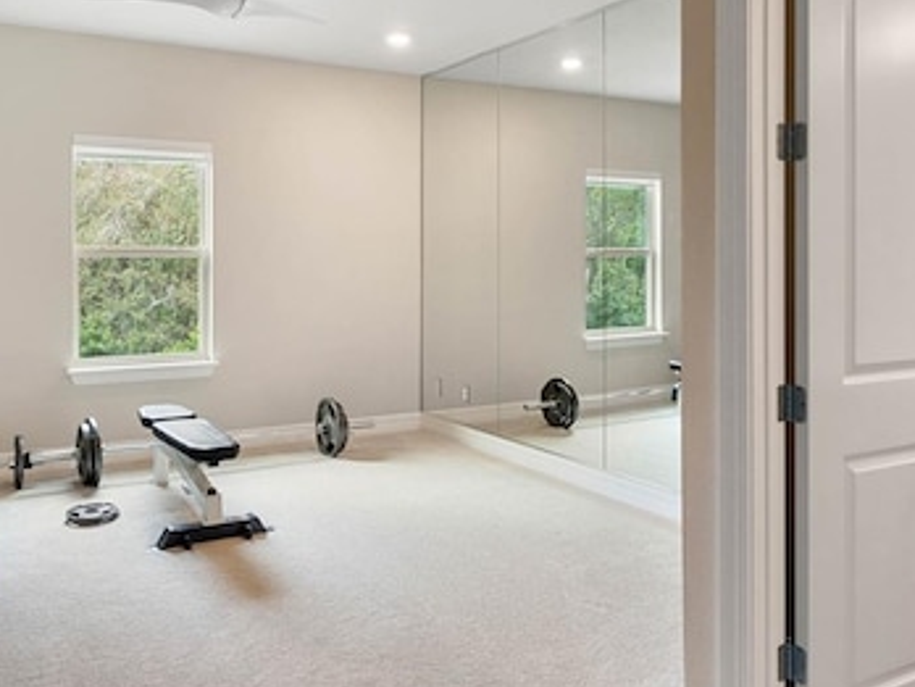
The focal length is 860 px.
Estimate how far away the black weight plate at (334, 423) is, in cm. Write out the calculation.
Edges: (332, 396), (332, 457)
Real size ≈ 39.1 cm
Apparent size = 457 - 396 = 61 px
Depth = focal length * real size / apparent size = 860 * 39.1 / 61 = 551.2 cm
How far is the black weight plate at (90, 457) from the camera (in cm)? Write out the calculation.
Edges: (88, 417), (90, 488)
Real size ≈ 38.7 cm
Apparent size = sqrt((90 - 88)^2 + (488 - 417)^2) = 71 px
Depth = focal length * real size / apparent size = 860 * 38.7 / 71 = 468.8 cm
